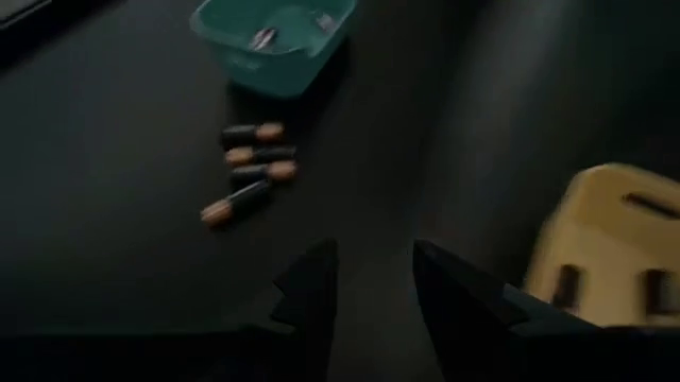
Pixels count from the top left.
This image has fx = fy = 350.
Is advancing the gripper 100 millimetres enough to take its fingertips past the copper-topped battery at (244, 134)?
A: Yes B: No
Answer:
B: No
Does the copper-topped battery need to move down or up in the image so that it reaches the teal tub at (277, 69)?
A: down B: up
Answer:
B: up
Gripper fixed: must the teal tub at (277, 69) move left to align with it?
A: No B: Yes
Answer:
A: No
